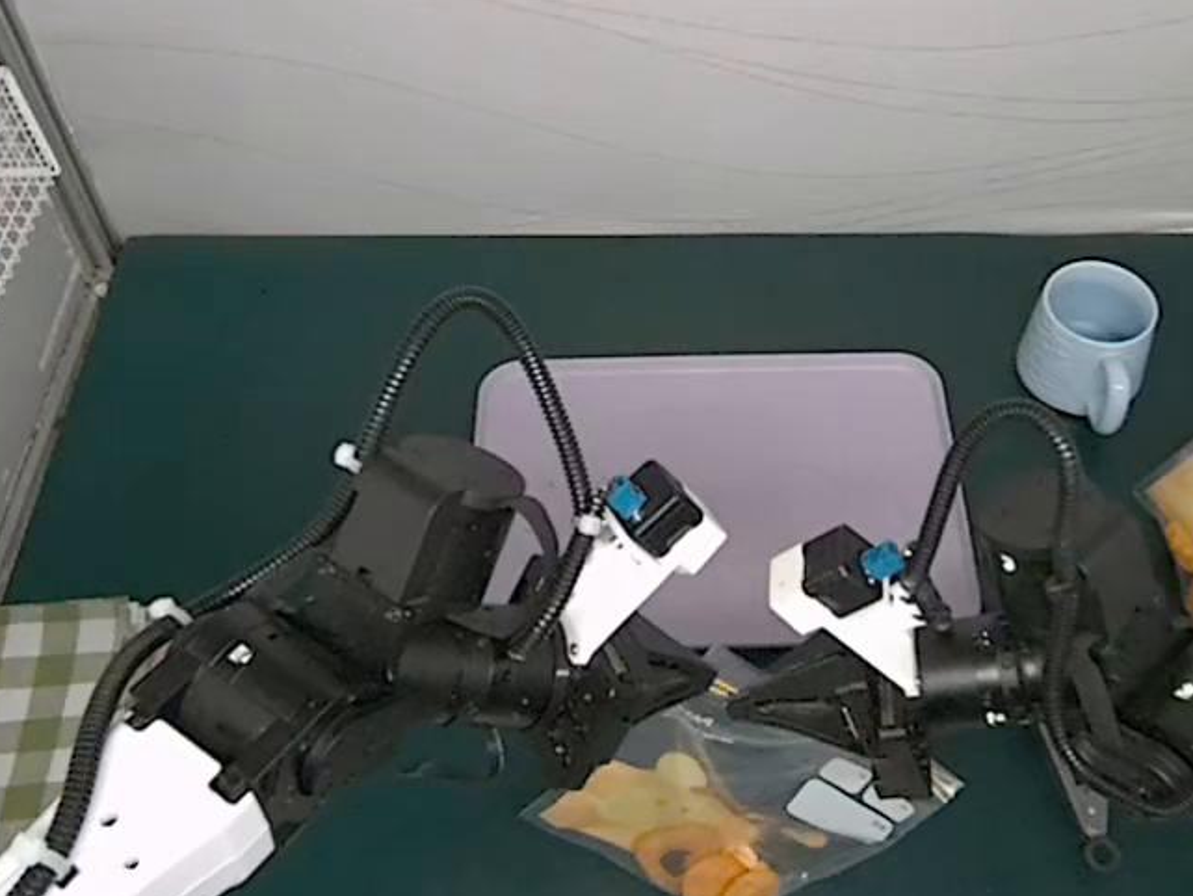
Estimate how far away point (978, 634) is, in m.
0.674
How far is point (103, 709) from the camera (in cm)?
50.0
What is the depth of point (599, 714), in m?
0.612
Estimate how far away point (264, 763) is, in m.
0.489
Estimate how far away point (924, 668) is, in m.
0.671
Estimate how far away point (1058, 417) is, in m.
1.126
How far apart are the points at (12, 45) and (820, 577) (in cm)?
83.0
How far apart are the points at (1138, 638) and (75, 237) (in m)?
1.007
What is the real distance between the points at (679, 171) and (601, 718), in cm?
67.9
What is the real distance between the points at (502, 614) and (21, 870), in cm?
22.4
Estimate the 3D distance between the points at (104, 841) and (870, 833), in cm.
45.5
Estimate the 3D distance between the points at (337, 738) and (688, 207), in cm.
81.0
